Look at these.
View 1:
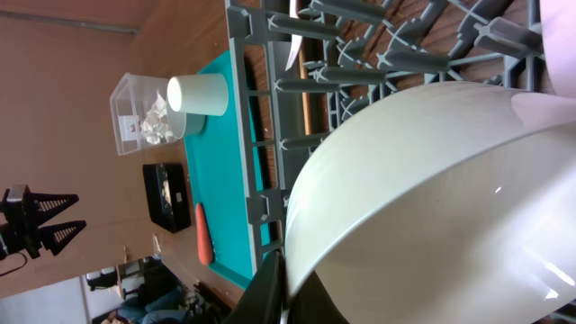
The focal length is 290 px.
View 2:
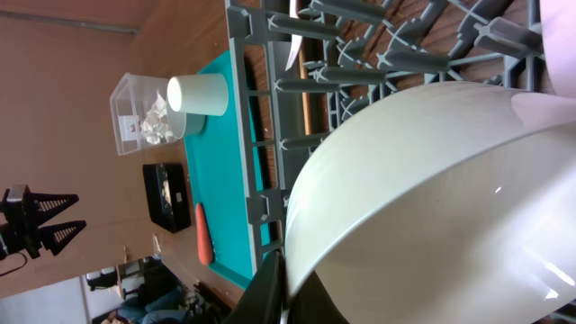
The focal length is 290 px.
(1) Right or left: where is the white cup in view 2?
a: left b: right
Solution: a
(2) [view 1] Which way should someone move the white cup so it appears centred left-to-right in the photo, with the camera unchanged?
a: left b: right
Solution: b
